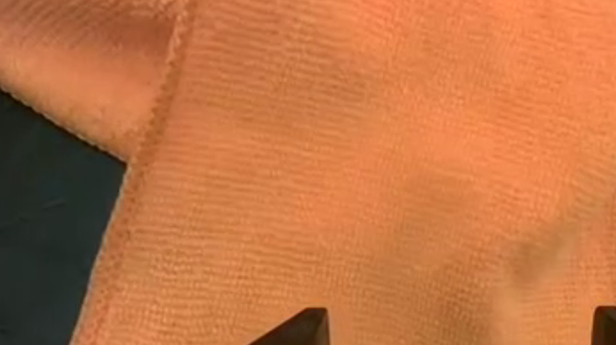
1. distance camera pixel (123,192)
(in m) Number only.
0.146
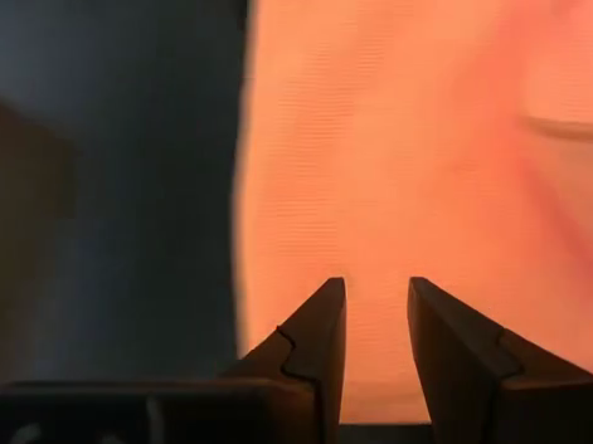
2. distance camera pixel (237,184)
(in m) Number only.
0.198
